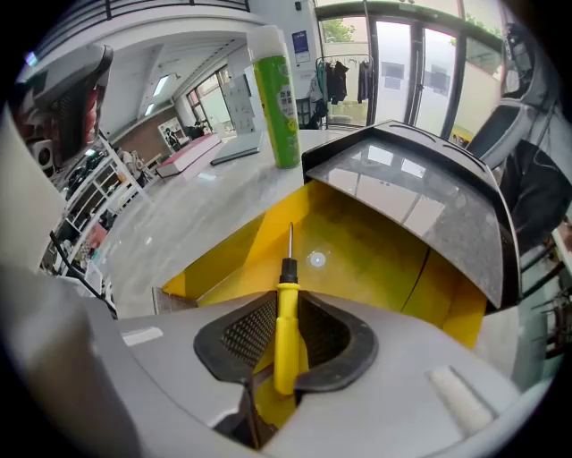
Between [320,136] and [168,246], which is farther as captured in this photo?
[320,136]

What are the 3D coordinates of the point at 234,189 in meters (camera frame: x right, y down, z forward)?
(-0.102, -0.071, 0.243)

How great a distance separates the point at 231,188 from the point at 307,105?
3088 mm

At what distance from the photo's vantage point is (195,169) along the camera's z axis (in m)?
0.376

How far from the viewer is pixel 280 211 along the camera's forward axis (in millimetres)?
133

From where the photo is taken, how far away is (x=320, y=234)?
14.7 centimetres

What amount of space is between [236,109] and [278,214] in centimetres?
411.4

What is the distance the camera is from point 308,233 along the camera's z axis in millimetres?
151

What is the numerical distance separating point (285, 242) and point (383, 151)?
0.545 feet

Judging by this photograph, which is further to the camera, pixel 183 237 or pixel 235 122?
pixel 235 122

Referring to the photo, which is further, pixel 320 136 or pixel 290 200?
pixel 320 136

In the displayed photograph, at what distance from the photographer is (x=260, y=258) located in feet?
0.474

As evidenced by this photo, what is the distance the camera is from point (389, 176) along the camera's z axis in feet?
0.352

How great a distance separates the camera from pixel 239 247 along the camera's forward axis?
0.418ft

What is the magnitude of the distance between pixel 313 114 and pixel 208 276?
3177 mm

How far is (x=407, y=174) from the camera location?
10.6 cm

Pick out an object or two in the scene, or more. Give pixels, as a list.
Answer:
- open yellow box (385, 250)

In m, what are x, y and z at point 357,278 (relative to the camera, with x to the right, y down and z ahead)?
(0.065, 0.049, 0.114)
